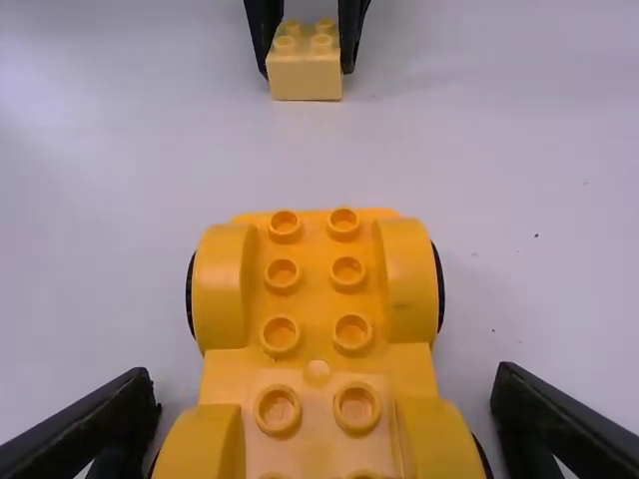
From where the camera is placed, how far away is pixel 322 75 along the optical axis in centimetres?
17.2

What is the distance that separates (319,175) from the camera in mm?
153

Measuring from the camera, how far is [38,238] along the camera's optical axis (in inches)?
5.54

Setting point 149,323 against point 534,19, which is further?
point 534,19

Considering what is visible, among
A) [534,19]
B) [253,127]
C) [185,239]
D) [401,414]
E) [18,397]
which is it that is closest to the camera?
[401,414]

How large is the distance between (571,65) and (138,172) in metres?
0.210

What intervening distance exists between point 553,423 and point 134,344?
10.7 cm

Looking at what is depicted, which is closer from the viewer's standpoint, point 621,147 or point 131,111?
point 621,147

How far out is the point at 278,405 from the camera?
81 millimetres

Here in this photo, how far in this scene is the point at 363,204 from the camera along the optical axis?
14.3 centimetres

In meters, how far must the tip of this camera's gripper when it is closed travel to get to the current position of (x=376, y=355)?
0.017

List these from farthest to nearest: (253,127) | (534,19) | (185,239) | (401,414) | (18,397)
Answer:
(534,19) > (253,127) > (185,239) > (18,397) > (401,414)

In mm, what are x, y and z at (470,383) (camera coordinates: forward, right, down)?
(104, 40, 37)

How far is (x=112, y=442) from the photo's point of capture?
0.257 ft

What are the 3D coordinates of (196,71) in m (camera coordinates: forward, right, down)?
(0.204, -0.065, -0.091)

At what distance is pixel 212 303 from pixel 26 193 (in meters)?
0.119

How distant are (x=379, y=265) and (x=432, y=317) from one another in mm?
18

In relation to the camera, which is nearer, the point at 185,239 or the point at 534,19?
the point at 185,239

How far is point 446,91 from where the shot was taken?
0.183 m

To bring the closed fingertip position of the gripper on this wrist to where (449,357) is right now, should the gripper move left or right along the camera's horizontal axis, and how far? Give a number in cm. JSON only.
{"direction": "right", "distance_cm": 3.5}

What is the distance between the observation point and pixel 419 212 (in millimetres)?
140

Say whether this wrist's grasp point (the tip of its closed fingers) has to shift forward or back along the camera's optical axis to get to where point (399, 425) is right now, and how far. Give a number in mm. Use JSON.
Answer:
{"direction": "back", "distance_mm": 19}

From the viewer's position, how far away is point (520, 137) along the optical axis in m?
0.162

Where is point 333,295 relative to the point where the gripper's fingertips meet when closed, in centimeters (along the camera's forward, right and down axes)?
(0.1, 0.3, -2.2)

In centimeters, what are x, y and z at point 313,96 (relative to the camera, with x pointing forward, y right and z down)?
(18.0, -0.4, -6.8)

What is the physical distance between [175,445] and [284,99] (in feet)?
0.505

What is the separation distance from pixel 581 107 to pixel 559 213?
69mm
